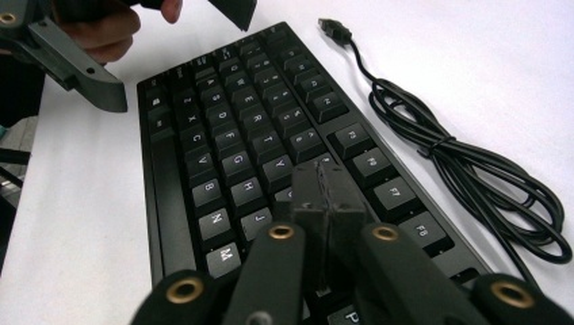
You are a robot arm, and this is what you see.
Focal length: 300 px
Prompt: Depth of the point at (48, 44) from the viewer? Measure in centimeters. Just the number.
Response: 12.6

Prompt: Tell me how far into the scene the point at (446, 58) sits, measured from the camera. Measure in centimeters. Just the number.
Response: 20.5

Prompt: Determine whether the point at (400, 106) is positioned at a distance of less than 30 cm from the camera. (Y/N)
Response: Y

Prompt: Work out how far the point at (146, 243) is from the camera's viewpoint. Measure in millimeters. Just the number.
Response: 159

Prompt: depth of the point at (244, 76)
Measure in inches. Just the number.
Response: 7.9

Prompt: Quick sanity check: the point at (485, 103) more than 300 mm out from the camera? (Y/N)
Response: N

